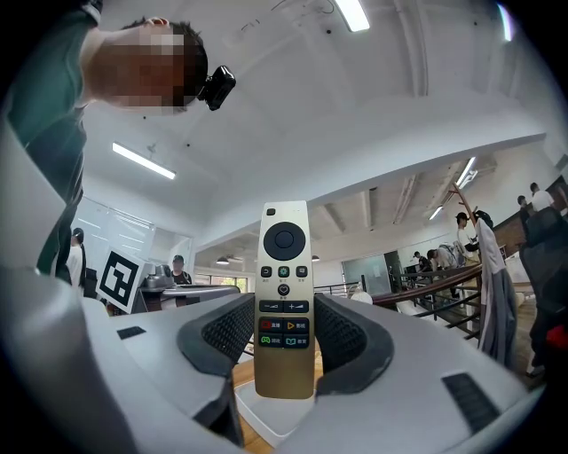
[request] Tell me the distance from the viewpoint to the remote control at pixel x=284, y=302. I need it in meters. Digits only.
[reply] 0.102
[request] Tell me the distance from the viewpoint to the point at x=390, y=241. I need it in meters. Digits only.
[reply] 5.184
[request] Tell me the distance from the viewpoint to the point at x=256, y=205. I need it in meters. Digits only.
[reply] 2.135
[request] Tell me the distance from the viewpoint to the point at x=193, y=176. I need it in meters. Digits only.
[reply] 2.769
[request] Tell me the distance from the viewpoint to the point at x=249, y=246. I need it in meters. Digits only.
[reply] 6.068
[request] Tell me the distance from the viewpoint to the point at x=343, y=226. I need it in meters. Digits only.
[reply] 5.917
